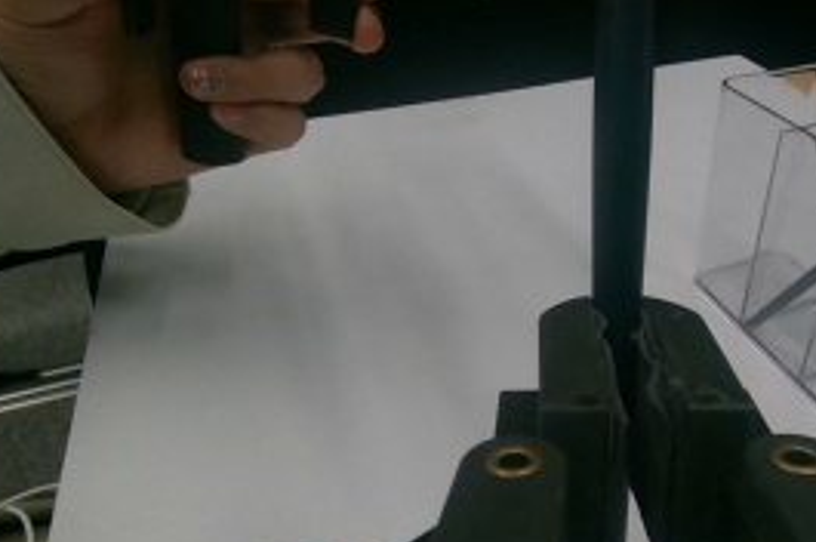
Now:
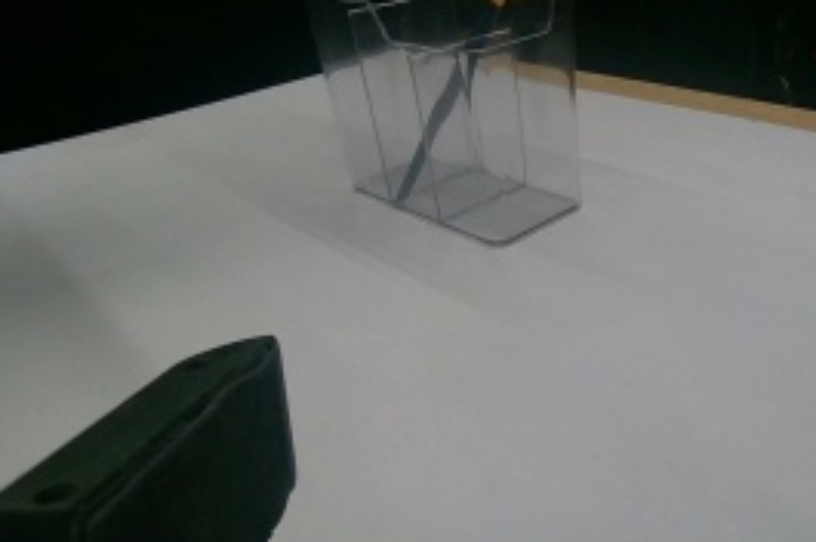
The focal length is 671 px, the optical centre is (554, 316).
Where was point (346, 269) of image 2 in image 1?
hidden
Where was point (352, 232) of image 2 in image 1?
hidden
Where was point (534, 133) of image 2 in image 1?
out of view
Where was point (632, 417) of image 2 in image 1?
out of view
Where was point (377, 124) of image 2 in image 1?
[760, 247]
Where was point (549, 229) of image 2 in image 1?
out of view
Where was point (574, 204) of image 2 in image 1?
out of view
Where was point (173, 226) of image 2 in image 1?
[505, 274]
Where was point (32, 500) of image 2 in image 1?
on the gripper
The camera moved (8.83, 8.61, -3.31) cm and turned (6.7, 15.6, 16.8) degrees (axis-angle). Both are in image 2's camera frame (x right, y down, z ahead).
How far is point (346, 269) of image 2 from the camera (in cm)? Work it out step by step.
Same point in image 1: hidden, so can't triangulate
Depth by eye ≈ 29.9 cm
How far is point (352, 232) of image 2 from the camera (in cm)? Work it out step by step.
Same point in image 1: hidden, so can't triangulate
Depth by eye ≈ 33.1 cm
